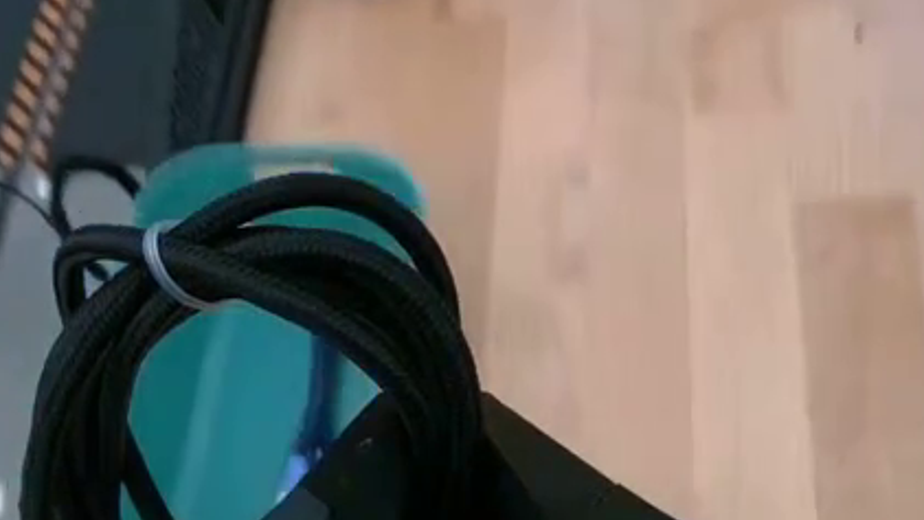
Q: How far across, left or right, is the teal bin at x=224, y=371 from the jaws? (Unit: centimetres) A rough figure will do. Number only. Use signs: + is right.
A: -9
Q: how far do I still have to push forward to be even with the teal bin at x=224, y=371
(Unit: centimetres) A rough figure will do. Number only.
A: 25
